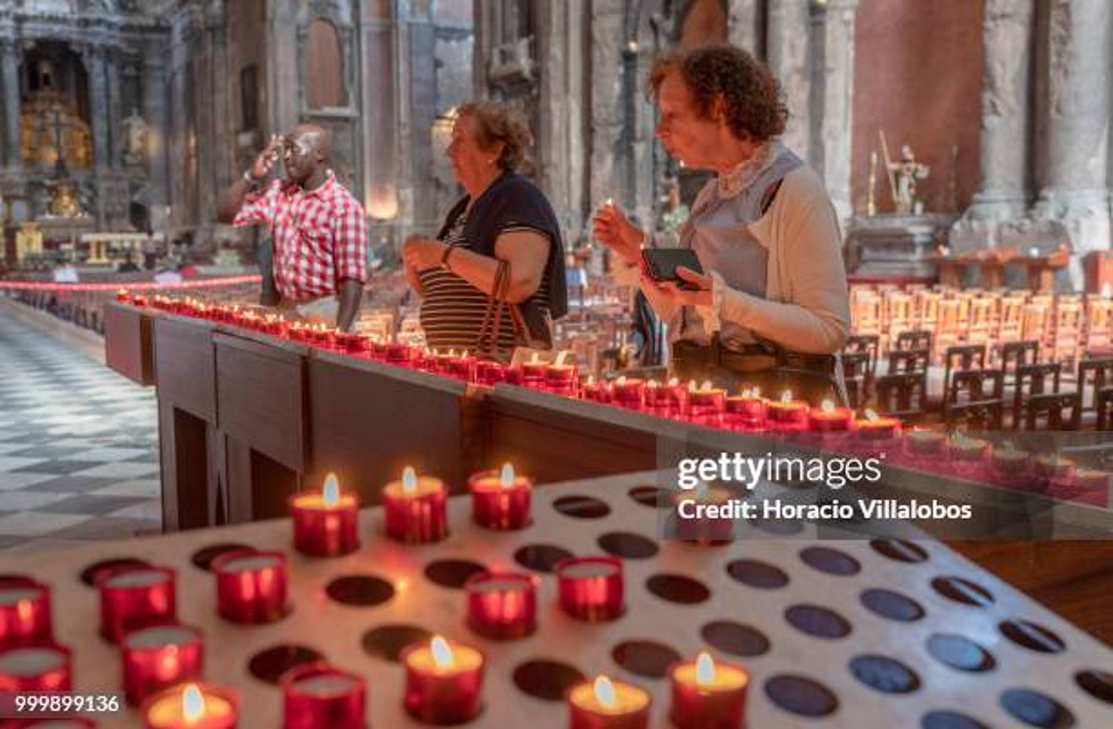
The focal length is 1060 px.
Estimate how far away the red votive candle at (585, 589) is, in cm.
117.0
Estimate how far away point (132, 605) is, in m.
1.098
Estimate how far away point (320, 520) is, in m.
1.269
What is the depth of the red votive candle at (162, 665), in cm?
99.3
